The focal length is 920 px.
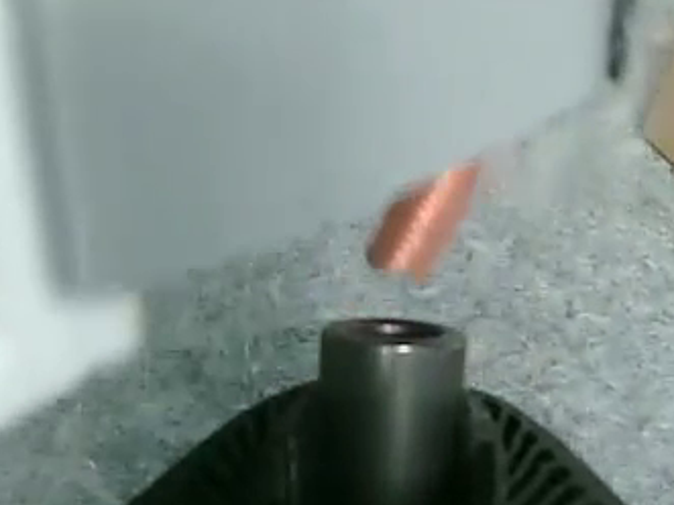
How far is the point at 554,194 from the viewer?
29.3 centimetres

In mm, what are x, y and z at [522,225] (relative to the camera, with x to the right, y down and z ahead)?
(58, -9, 284)

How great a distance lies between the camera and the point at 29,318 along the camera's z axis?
69 millimetres

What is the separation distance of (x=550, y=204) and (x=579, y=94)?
0.196m

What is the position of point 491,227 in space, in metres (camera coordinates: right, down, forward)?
(0.048, -0.008, 0.282)

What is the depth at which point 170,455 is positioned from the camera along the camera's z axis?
232mm

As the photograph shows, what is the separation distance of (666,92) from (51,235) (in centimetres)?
26.6

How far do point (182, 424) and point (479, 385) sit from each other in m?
0.078

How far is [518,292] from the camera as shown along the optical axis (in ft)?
0.880

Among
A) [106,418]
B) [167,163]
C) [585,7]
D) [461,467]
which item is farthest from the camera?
[106,418]

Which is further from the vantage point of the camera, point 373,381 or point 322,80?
point 373,381

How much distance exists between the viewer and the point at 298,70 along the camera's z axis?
7.0 cm

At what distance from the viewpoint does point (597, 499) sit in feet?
0.328

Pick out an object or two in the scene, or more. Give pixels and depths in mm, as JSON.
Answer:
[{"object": "dark sleeve", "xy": [385, 463], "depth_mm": 113}]

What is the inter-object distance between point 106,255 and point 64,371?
11 mm

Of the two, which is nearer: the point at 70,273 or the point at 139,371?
the point at 70,273

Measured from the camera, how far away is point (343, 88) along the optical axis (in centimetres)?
7.3

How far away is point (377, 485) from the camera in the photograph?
114 mm
